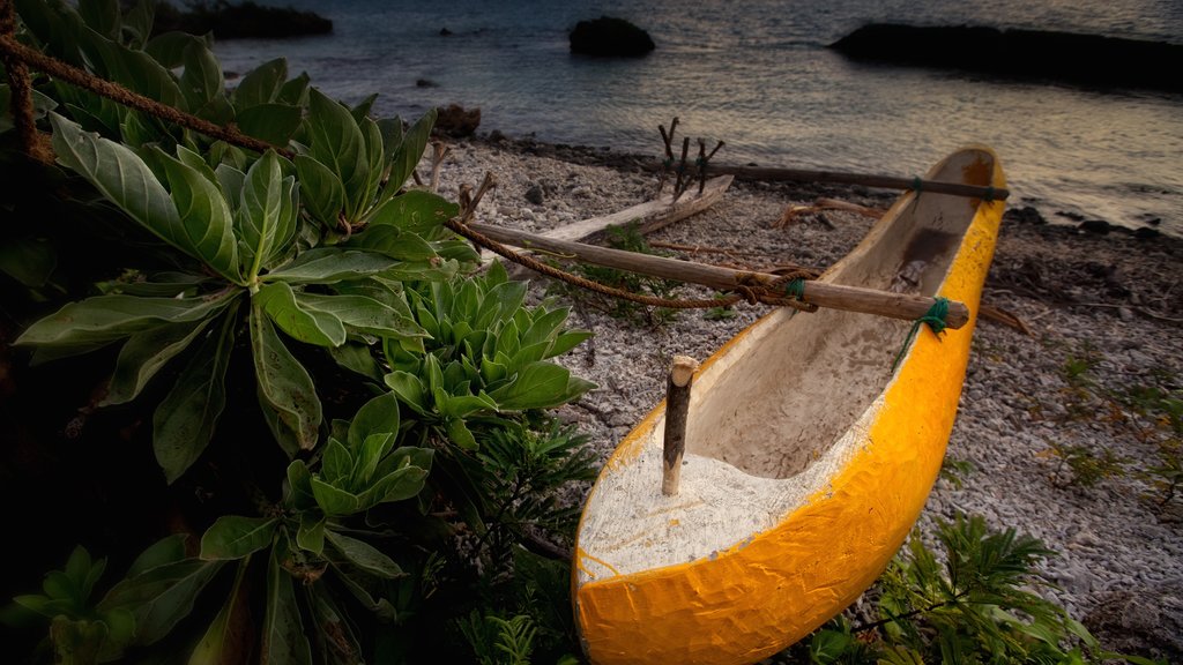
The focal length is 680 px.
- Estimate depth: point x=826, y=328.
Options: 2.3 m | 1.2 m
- 2.3 m
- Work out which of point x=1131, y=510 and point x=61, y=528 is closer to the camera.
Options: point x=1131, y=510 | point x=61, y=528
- point x=61, y=528
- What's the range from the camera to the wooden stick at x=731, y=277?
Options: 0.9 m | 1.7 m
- 1.7 m
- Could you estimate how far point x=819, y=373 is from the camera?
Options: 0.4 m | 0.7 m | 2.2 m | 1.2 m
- 2.2 m
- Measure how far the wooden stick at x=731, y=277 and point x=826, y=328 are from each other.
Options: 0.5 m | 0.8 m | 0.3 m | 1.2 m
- 0.8 m
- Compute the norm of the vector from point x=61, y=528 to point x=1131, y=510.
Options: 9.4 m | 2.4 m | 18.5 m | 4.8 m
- 2.4 m
